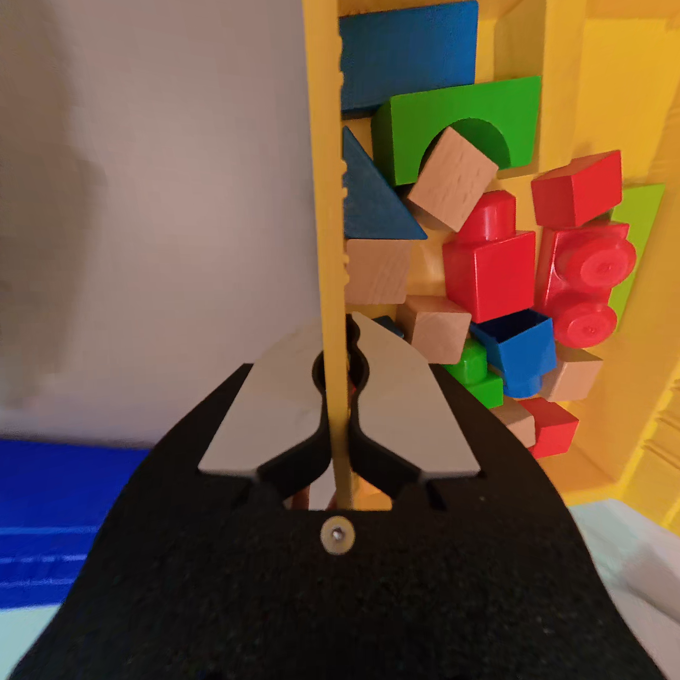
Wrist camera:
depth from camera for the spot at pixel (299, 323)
31.1 cm
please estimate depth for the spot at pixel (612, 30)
12.7 cm
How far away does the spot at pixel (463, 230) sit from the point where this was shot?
14.1 cm
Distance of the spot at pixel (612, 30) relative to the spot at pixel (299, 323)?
27.5 cm
